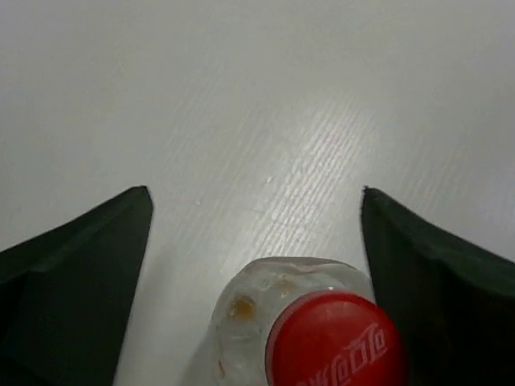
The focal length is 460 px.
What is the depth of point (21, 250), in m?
0.093
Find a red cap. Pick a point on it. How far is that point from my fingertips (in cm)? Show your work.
Where the fingertips would meet: at (251, 200), depth: about 14.9 cm
Red cap: at (335, 361), depth: about 9.7 cm
Forward = object depth - fingertip depth = 9.7 - 14.9 = -5.2 cm
Right of the fingertips: about 2.0 cm
Down from the fingertips: about 2.8 cm
Total distance = sqrt(forward^2 + right^2 + down^2) = sqrt((-5.2)^2 + 2.0^2 + 2.8^2) = 6.2 cm
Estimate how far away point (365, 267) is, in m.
0.255
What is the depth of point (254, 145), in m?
0.278
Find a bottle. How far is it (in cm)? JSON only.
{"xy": [305, 347], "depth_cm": 9.9}
